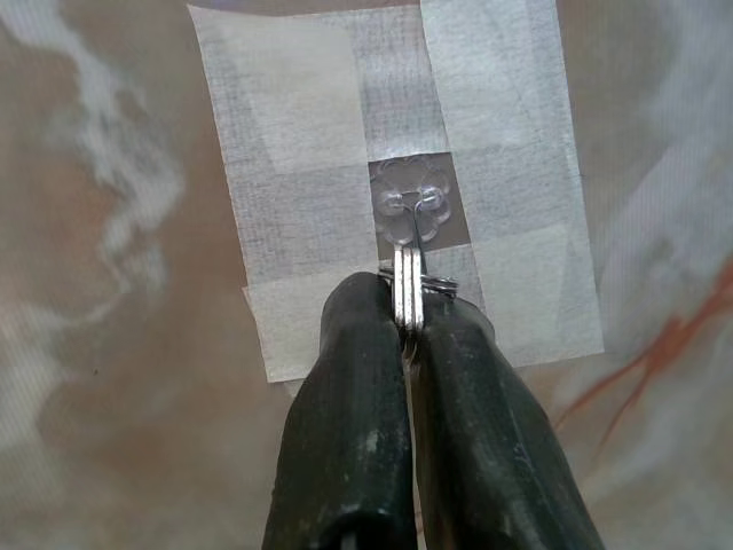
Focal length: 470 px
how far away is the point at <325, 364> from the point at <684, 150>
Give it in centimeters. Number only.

12.4

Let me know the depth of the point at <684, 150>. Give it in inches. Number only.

5.2

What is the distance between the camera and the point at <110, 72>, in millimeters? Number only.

104

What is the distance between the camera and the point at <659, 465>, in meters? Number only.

0.162

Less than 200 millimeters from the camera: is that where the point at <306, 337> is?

yes

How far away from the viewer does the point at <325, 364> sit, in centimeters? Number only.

6.9

